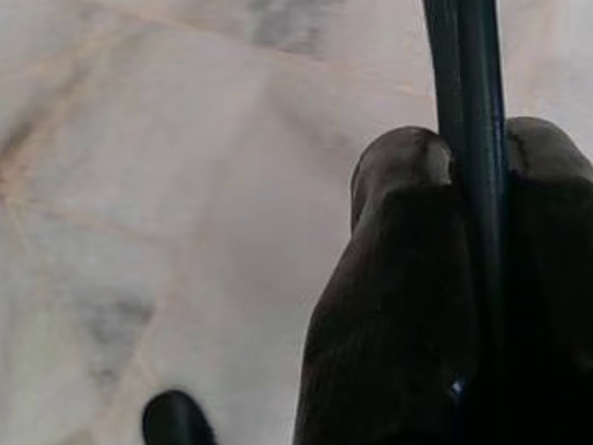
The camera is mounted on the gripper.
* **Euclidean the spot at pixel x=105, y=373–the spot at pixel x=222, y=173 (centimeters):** 24.2
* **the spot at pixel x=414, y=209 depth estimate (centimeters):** 6.9
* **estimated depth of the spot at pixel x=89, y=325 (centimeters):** 73.0
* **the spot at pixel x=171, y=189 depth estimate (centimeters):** 71.3
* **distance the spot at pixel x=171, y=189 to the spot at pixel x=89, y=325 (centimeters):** 16.8
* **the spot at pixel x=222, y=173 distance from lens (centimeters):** 69.8
